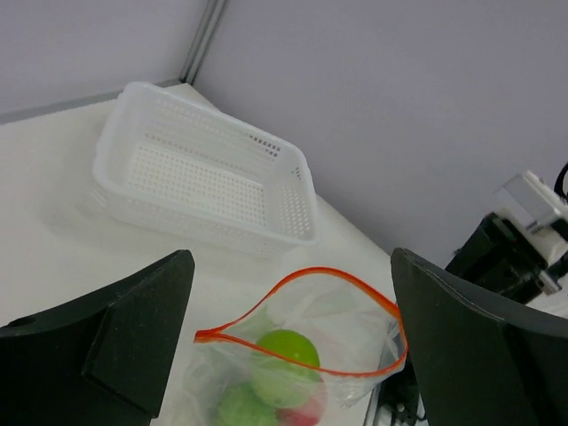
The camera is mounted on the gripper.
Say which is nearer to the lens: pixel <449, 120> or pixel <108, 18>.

pixel <108, 18>

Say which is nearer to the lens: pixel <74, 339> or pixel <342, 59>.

pixel <74, 339>

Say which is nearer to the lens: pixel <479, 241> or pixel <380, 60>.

pixel <479, 241>

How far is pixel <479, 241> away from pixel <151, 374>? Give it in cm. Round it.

29

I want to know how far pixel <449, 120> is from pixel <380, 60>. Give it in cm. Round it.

18

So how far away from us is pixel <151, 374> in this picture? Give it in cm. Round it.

11

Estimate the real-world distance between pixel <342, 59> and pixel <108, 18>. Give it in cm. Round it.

44

